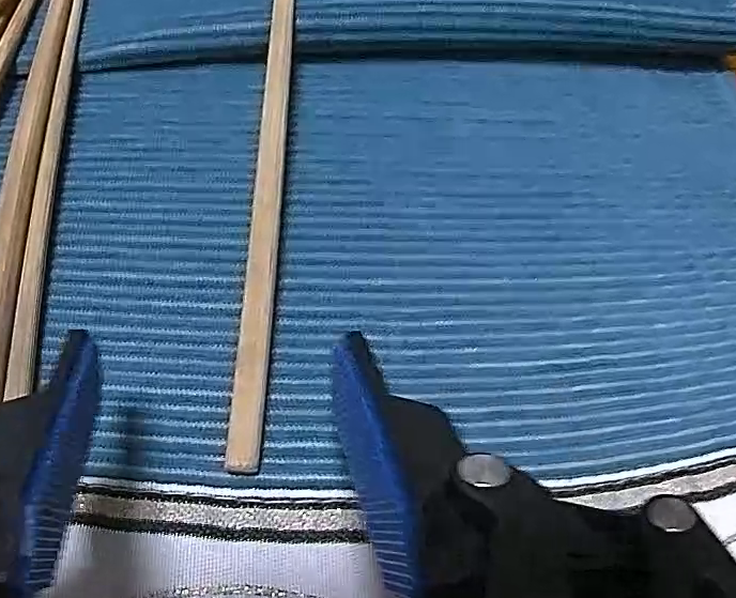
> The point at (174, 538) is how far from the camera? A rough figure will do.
Close to 5 inches.
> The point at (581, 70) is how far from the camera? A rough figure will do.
Close to 9 inches.
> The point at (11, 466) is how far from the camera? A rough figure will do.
Close to 3 inches.
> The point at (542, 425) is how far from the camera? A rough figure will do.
Close to 6 inches.
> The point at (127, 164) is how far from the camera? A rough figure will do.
Close to 7 inches.
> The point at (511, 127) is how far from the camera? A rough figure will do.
Close to 8 inches.
